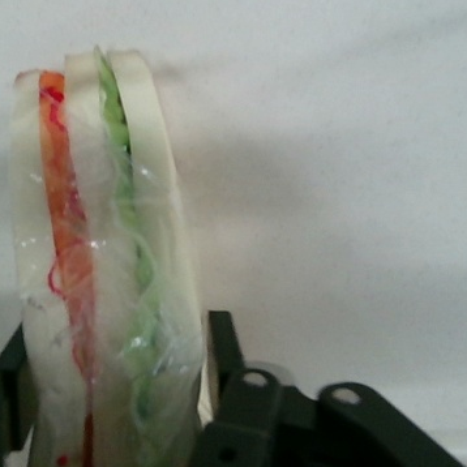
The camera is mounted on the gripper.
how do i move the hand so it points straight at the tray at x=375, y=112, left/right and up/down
right 0.08 m and up 0.07 m
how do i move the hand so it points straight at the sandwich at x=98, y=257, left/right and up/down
left 0.01 m and up 0.04 m
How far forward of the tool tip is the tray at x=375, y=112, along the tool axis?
0.02 m
